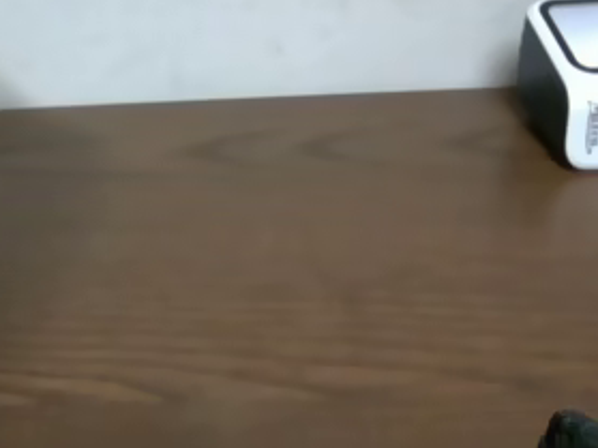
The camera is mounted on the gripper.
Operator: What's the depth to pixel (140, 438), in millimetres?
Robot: 300
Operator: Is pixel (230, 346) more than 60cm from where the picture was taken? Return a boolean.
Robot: false
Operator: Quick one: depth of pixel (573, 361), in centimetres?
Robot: 35.0
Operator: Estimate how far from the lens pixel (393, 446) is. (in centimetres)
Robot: 30.3
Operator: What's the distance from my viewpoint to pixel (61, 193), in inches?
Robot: 18.5
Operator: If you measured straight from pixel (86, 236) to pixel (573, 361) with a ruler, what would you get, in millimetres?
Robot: 279
